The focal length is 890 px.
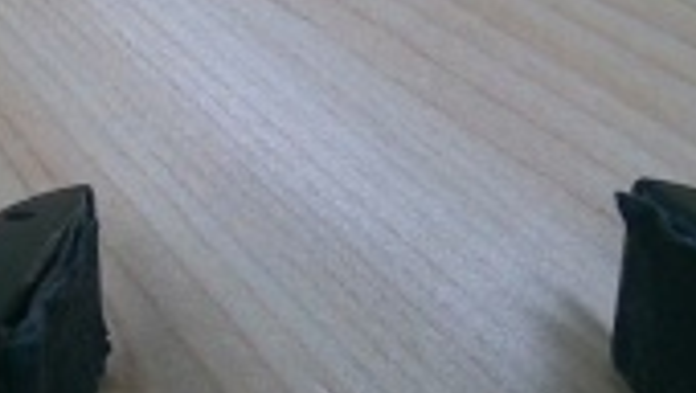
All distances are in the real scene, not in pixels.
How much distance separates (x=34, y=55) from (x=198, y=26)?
2.5cm

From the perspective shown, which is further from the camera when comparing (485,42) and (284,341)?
(485,42)

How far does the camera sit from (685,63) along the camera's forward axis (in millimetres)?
134

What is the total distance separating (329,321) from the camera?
110mm

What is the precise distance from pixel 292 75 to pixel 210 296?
36mm

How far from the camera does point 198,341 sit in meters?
0.108

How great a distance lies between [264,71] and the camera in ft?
0.423

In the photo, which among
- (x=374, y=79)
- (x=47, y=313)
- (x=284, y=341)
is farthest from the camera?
(x=374, y=79)

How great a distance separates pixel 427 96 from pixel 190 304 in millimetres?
45

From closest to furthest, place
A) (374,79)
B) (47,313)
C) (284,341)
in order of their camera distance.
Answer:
(47,313) → (284,341) → (374,79)

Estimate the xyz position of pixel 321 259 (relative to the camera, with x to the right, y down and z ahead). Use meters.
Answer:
(-0.004, 0.008, 0.114)

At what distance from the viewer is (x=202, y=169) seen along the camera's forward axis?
0.120 meters

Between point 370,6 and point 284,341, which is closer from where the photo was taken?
point 284,341

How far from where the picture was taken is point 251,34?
0.434 feet

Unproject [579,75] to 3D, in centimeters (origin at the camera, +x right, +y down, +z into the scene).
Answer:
(3.3, -1.8, 13.2)

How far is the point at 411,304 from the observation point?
11.2cm

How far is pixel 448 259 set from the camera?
0.379ft

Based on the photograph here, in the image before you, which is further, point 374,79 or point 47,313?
point 374,79

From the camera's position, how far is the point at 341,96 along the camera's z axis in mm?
128

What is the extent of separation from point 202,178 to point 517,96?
0.152 ft

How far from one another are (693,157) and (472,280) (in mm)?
37

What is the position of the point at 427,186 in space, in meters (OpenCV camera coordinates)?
(0.011, -0.001, 0.121)
